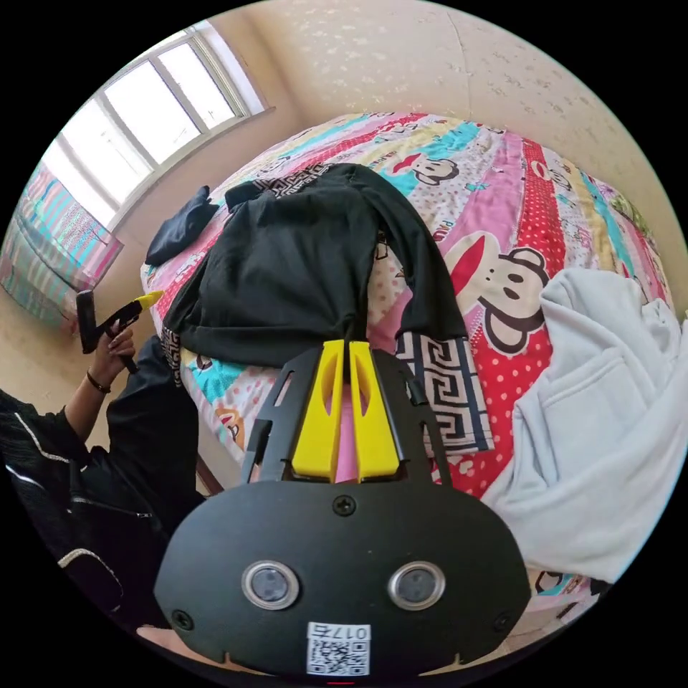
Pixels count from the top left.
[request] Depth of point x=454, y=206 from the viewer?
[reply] About 302mm from the camera.
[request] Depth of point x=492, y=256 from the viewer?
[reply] About 242mm from the camera.
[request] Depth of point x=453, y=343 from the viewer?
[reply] About 206mm from the camera.
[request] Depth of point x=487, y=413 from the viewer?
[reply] About 177mm from the camera.
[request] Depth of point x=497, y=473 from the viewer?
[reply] About 146mm from the camera.
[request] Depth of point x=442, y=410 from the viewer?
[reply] About 170mm from the camera.
